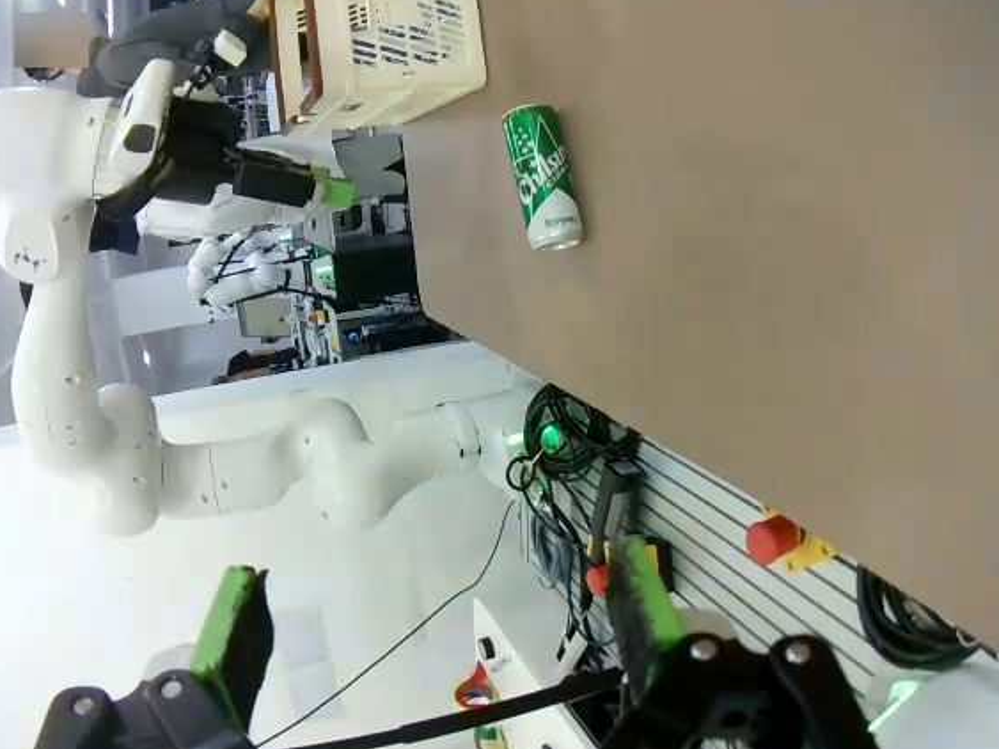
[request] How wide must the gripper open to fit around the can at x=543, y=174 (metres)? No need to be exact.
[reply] 0.05
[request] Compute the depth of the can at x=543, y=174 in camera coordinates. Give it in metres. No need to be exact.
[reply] 0.55
